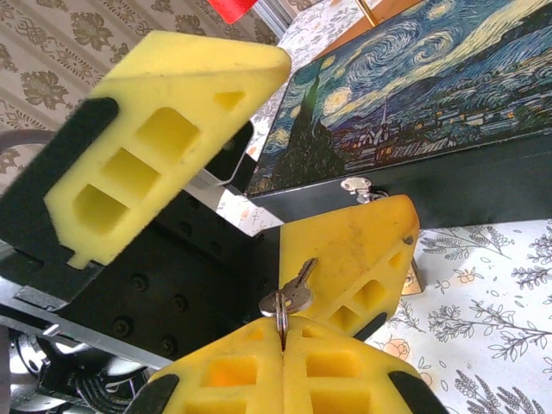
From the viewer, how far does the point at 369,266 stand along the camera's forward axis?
103 millimetres

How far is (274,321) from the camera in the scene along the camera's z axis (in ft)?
0.283

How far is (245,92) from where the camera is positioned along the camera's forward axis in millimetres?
67

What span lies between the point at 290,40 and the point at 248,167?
0.632 meters

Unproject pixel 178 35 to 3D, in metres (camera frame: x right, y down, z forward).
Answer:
(-0.022, -0.038, 0.075)

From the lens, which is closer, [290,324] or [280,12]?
[290,324]

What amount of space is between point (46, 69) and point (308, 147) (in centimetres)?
57.2

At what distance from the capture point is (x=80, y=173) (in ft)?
0.219

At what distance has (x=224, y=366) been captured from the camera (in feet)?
0.238

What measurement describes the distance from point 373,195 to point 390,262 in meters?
0.137

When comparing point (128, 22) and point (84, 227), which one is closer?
point (84, 227)

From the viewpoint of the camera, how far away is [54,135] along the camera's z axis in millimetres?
63

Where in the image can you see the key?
(291,297)

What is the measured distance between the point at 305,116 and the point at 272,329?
0.856 ft

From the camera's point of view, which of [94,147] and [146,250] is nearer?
[94,147]

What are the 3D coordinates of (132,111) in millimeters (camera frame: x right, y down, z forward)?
(-27, -18, 62)

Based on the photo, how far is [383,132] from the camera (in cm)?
23.1

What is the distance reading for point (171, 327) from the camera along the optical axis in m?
0.109
